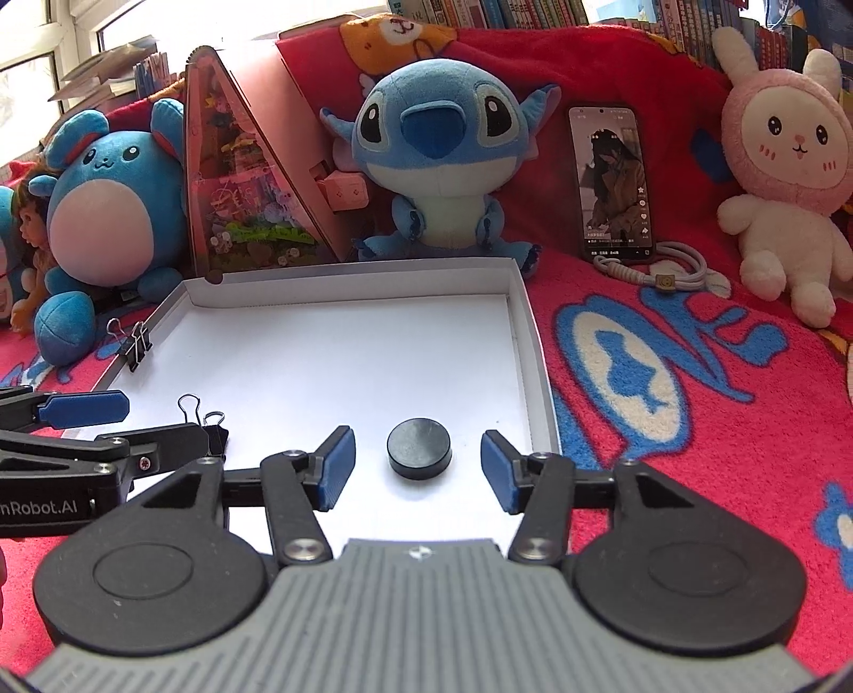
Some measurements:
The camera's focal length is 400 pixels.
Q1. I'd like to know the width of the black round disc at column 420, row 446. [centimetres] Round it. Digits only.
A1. 3

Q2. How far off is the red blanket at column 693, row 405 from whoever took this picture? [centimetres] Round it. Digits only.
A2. 20

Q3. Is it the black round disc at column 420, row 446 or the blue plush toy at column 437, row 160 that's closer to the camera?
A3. black round disc

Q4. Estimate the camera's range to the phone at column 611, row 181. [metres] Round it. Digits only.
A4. 0.33

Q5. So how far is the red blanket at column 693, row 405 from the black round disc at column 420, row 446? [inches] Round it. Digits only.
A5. 7

